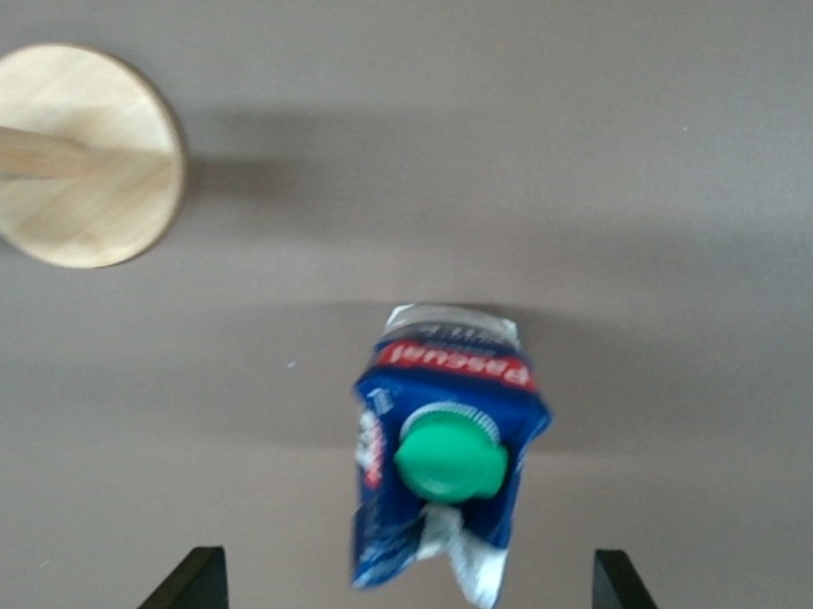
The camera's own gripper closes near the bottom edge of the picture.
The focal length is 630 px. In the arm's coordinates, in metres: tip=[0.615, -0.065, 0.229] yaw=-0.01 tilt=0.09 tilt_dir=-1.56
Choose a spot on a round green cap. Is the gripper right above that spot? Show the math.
Round green cap: pixel (449, 460)
Spot straight below the gripper: (417, 506)
Error right in the image ≈ 0.011 m
Error up in the image ≈ 0.018 m
Image right, in the arm's axes = (cos(yaw), sin(yaw)) = (cos(-0.01), sin(-0.01)) = (1.000, -0.010)
Image up, in the arm's axes = (-sin(yaw), cos(yaw)) = (0.010, 1.000)
Move = error right * image right + error up * image up = 0.011 * (1.000, -0.010) + 0.018 * (0.010, 1.000) = (0.011, 0.018) m
Target = tip + move = (0.615, -0.065) + (0.011, 0.018) = (0.626, -0.047) m
Distance to move = sqrt(0.011^2 + 0.018^2) = 0.021 m
Lined up (within 0.02 m)? 0.021 >= 0.02, so no
